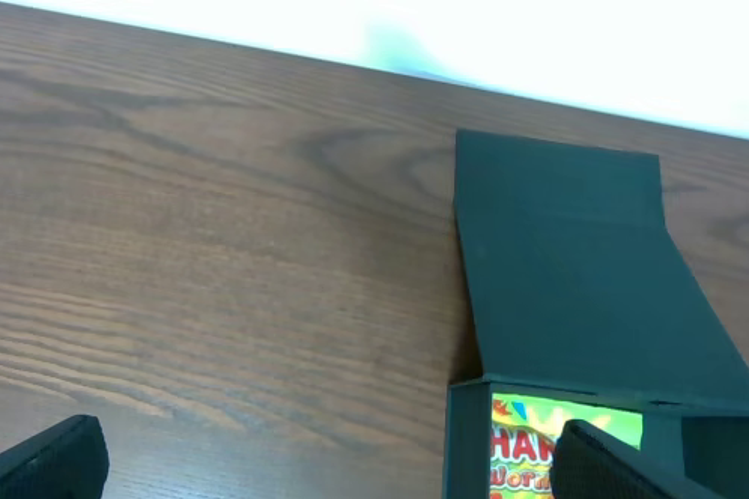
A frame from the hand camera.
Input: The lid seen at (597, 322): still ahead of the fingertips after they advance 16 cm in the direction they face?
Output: Yes
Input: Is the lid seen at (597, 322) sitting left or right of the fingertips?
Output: Right
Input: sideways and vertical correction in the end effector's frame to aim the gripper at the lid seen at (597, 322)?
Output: 20.6 cm right, then 12.4 cm down
